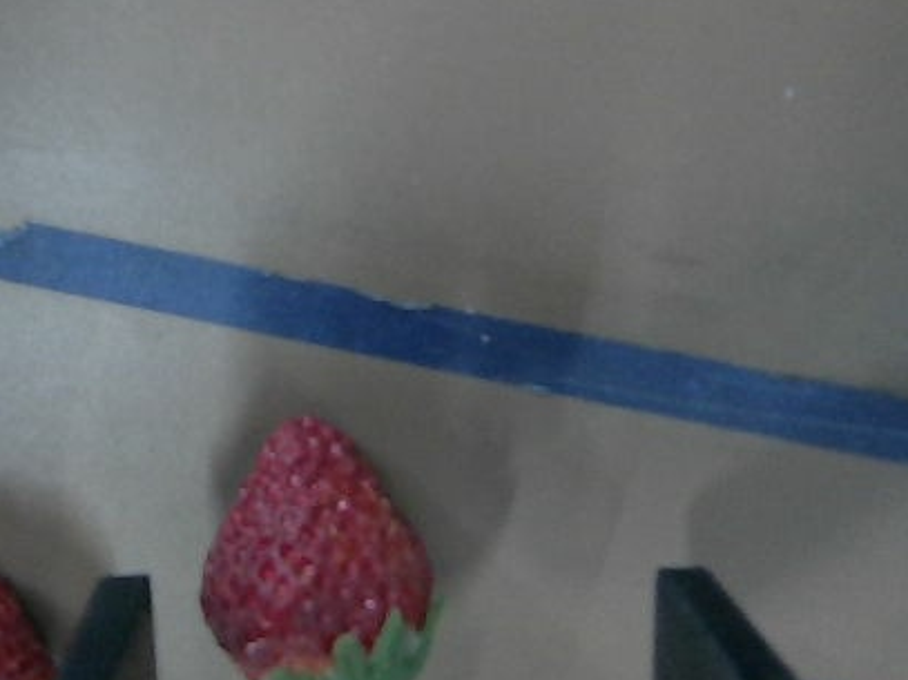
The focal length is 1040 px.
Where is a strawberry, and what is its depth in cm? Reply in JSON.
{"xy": [315, 594], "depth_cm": 13.2}
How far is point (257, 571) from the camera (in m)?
0.134
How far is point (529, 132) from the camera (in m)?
0.137
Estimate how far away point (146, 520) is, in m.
0.162
